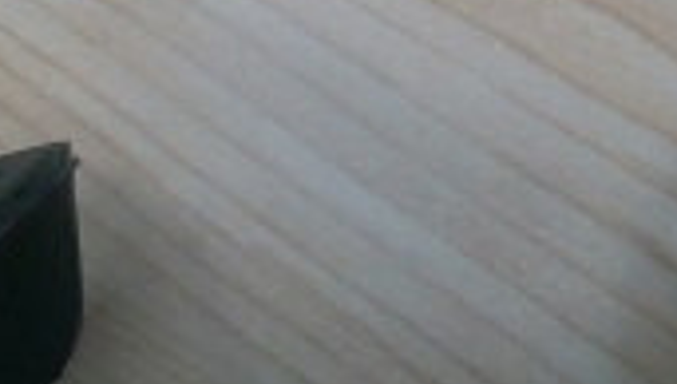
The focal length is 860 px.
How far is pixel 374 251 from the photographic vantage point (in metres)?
0.111

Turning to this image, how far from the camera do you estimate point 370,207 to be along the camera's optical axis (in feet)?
0.370

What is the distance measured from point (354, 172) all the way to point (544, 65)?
32 millimetres

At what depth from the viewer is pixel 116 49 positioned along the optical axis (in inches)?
4.86

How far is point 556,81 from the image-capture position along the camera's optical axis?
121mm

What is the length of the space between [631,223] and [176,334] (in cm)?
6.0

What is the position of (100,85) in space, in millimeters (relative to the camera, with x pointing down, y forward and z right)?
(-15, 121, -34)

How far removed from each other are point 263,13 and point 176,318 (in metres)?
0.047

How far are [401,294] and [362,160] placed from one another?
1.9 centimetres

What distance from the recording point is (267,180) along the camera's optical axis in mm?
115

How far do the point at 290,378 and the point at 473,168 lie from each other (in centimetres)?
3.7

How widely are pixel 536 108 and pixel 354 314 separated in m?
0.039

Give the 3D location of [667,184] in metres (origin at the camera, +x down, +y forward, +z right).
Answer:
(-0.001, 0.115, 0.043)

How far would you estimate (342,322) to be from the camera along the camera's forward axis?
107 millimetres

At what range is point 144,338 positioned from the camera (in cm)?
10.6

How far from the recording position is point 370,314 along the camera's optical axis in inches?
4.23

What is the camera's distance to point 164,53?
0.123 meters

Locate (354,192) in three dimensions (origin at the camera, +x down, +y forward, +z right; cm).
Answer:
(0.0, 11.4, 0.2)
